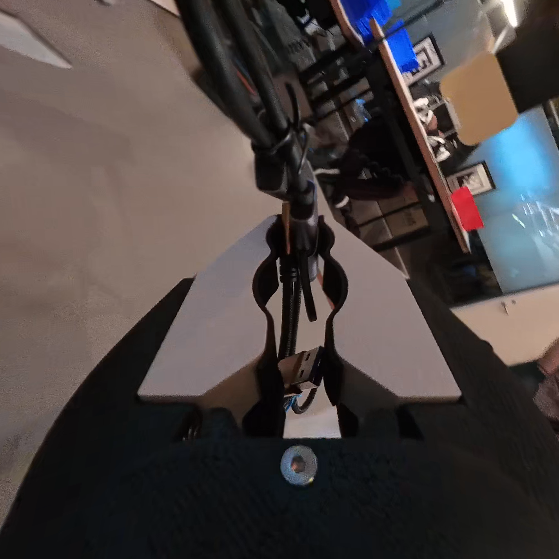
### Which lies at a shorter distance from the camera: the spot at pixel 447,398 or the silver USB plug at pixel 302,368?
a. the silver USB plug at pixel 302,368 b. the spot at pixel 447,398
b.

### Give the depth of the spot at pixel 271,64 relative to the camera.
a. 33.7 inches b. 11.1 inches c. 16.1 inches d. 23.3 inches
c.

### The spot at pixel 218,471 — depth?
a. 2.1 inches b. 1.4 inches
a.

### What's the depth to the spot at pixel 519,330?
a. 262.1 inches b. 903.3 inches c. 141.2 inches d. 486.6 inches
c.

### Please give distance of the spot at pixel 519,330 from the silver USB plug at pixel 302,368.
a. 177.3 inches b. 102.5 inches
a.

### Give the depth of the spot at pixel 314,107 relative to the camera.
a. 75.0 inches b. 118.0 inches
a.

